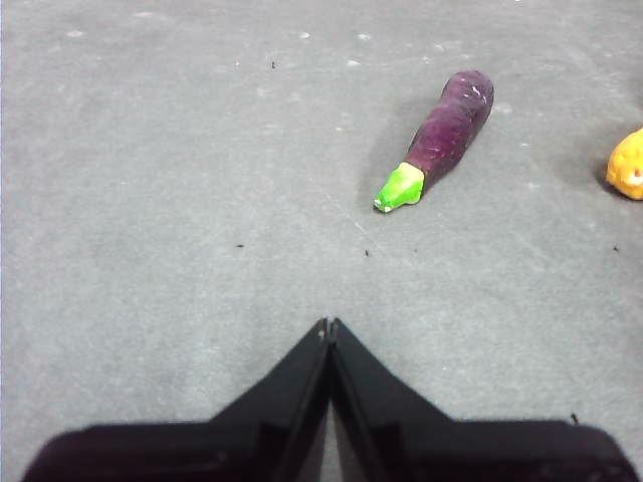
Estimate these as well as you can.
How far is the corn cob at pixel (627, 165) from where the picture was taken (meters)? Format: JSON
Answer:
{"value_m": 0.294}
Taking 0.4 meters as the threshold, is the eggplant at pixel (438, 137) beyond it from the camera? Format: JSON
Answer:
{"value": false}
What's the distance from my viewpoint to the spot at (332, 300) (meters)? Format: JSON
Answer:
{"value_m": 0.236}
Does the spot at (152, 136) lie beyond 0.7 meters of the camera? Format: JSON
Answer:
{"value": false}
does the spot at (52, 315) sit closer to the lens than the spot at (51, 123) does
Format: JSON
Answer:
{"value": true}
